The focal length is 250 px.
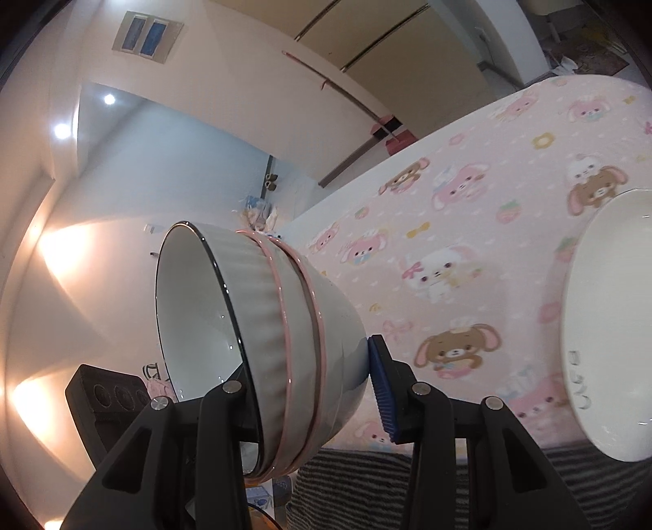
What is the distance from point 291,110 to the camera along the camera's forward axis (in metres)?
1.39

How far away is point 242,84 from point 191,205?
1657 mm

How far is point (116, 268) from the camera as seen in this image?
1.72 m

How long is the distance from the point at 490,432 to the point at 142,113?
13.215 feet

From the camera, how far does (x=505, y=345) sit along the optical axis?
0.602 feet

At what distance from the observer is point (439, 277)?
0.868ft

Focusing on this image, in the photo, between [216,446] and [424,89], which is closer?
[216,446]

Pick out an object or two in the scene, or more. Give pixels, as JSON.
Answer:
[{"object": "white plate", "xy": [603, 334]}]

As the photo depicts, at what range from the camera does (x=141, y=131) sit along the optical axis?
214.8 cm

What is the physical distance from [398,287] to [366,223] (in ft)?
0.44

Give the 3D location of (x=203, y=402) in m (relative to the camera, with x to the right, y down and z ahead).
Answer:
(-0.039, 0.041, 0.066)

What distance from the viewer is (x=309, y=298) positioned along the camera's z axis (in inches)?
3.34

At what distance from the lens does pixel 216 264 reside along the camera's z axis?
2.76 inches

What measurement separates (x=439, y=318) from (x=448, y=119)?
1201mm

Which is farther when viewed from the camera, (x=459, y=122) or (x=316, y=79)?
(x=316, y=79)

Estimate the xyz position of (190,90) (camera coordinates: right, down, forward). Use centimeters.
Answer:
(-91.0, -123.6, 115.1)

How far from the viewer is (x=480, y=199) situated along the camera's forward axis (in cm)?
24.4
